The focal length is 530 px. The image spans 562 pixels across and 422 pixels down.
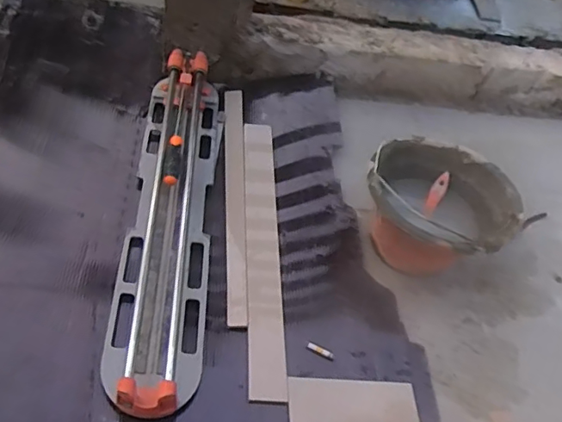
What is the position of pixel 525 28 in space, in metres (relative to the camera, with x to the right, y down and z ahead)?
(0.836, -0.629, 1.943)

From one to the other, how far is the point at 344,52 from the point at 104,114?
1.860 feet

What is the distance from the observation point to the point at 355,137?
3.979ft

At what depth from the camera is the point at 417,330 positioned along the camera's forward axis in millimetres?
933

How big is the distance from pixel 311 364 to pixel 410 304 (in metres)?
0.231

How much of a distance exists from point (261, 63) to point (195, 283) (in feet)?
1.962

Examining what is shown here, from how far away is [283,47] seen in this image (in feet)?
4.018

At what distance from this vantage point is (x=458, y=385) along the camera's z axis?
88.6 centimetres

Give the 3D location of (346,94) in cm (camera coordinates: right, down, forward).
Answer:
(15.1, -27.6, 127.9)

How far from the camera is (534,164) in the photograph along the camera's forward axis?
49.77 inches

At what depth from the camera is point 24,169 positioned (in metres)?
1.002

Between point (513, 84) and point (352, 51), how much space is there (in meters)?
0.403

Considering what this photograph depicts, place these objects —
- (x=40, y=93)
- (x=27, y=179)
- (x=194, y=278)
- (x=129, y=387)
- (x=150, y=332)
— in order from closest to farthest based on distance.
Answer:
(x=129, y=387) < (x=150, y=332) < (x=194, y=278) < (x=27, y=179) < (x=40, y=93)

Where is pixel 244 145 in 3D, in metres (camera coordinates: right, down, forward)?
(-0.077, -0.136, 1.104)

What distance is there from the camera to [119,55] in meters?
1.265

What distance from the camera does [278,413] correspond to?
774 mm

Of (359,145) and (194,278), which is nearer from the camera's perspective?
(194,278)

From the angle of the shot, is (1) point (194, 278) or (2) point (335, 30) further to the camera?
(2) point (335, 30)

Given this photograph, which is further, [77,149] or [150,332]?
[77,149]

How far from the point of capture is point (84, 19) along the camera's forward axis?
4.280 ft

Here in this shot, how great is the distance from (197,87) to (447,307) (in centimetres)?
63.9

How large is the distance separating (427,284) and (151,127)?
625mm

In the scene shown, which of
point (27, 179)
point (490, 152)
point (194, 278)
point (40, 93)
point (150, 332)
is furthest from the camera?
point (490, 152)
